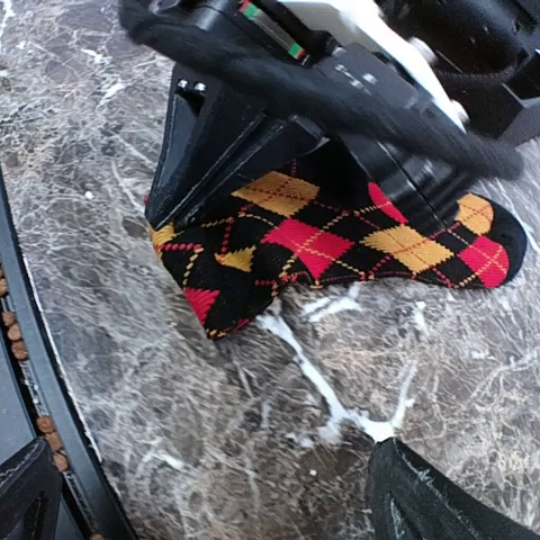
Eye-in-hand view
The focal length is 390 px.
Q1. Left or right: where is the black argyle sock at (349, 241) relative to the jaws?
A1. right

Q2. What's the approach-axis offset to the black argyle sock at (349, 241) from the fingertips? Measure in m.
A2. 0.115 meters

